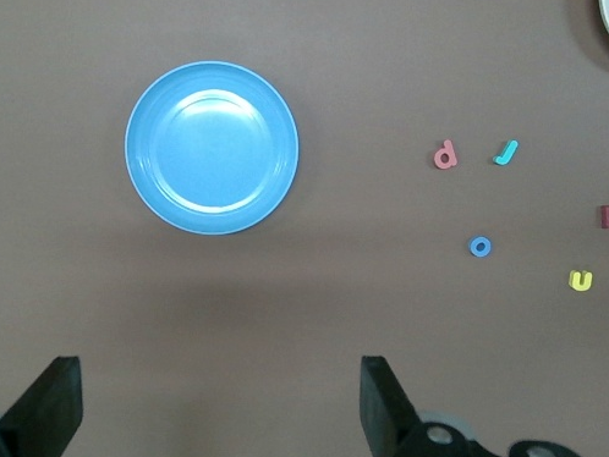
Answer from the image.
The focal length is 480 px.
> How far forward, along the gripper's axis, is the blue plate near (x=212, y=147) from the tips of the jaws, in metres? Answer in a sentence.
Depth-wise, along the approach, the blue plate near (x=212, y=147) lies in front of the fingers by 0.399 metres.
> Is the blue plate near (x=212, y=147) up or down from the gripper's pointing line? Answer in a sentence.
In the gripper frame, pointing straight at the blue plate near (x=212, y=147) requires the gripper to move up.
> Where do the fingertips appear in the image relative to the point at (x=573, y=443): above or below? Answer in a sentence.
In the image, the fingertips are above the point at (x=573, y=443).
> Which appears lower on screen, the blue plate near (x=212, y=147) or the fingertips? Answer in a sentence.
The fingertips are lower in the image.
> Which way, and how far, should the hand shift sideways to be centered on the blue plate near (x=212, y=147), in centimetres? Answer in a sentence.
The left/right displacement of the blue plate near (x=212, y=147) relative to the tool tip is 3.7 centimetres to the left.
